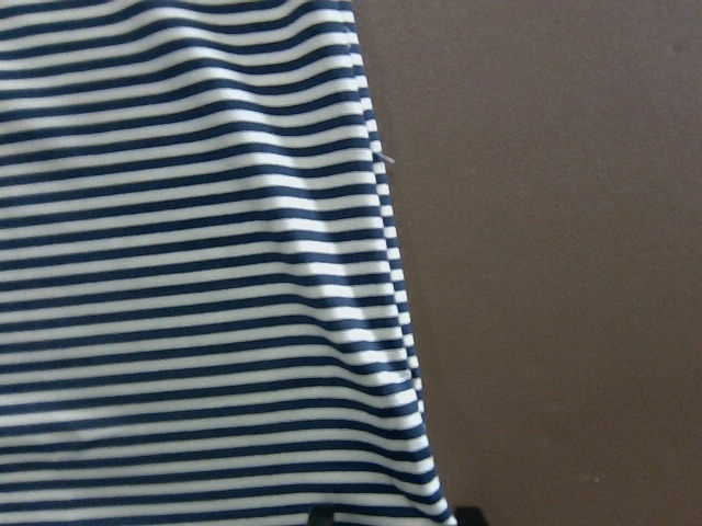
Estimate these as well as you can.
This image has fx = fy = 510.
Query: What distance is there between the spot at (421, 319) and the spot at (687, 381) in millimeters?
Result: 79 mm
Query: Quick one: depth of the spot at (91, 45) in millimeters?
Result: 154 mm
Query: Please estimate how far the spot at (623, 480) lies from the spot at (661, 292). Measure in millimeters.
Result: 56 mm
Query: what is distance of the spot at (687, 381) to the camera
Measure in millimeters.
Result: 148 mm
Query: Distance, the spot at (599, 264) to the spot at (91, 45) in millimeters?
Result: 166 mm
